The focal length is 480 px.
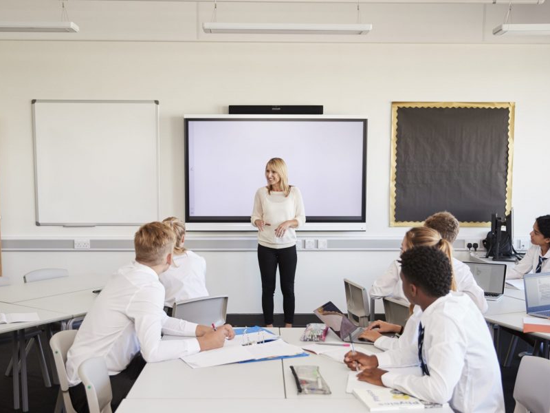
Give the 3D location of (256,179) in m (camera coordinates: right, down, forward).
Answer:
(-0.19, -0.28, 5.07)

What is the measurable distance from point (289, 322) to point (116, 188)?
89.0 inches

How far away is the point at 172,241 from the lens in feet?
7.51

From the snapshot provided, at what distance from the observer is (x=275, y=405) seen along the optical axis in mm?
1699

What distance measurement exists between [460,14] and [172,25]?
9.81 feet

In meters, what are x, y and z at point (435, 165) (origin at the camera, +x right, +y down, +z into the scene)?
(1.71, -0.44, 5.11)

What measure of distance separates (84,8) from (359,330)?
170 inches

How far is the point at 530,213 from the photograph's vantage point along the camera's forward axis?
5.20 m

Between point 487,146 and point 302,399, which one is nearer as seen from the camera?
point 302,399

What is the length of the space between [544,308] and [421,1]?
2821 millimetres

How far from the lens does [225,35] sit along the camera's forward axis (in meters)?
4.94

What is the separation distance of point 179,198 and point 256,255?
1.02 m

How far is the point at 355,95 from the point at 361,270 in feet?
6.11

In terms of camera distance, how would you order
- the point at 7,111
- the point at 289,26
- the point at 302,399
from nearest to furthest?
the point at 302,399 → the point at 289,26 → the point at 7,111

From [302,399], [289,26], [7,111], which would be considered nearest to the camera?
[302,399]

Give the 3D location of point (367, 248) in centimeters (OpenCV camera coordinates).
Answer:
(99, 44, 512)

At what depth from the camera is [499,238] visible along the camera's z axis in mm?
4714

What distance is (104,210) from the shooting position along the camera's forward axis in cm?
504

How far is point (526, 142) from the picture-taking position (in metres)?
5.16

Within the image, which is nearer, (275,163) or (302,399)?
(302,399)

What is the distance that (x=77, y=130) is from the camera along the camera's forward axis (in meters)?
4.98

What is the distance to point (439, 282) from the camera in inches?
71.7

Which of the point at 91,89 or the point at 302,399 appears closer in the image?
the point at 302,399
